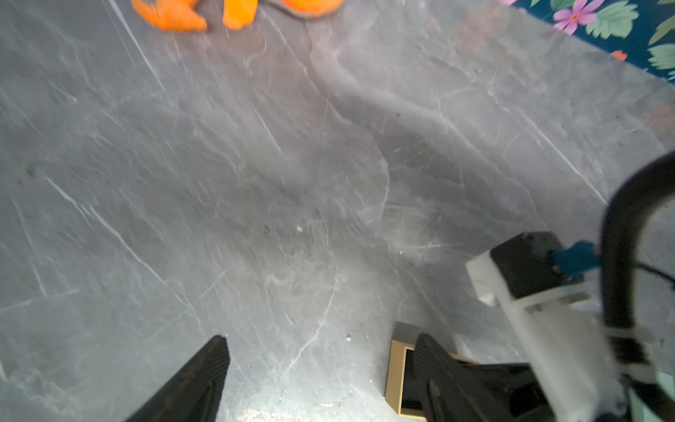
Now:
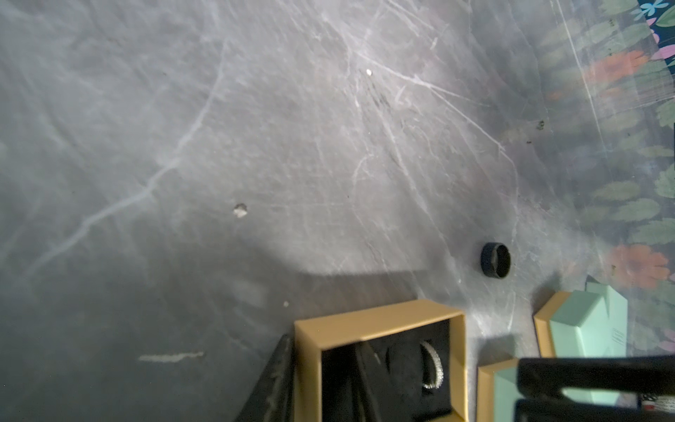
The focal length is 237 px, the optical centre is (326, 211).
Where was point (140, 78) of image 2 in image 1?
[311, 292]
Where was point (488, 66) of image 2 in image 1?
[479, 217]
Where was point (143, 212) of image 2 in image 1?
[316, 345]
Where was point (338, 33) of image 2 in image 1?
[382, 241]
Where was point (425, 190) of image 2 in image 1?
[441, 310]
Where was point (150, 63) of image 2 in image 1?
[313, 285]
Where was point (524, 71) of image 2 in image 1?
[513, 207]
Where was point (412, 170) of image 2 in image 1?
[432, 299]
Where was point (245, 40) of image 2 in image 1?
[344, 262]
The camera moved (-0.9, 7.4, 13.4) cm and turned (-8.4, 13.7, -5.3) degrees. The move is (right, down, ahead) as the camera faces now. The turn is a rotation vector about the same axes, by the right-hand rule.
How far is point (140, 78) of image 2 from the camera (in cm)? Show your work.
Match in image 1: (311, 292)
Lens distortion: small, but non-square pixels can throw off triangulation
Estimated depth: about 7.8 cm
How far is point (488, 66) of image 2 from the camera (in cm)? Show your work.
Match in image 1: (479, 217)
Lens distortion: small, but non-square pixels can throw off triangulation
Estimated depth: about 17.0 cm
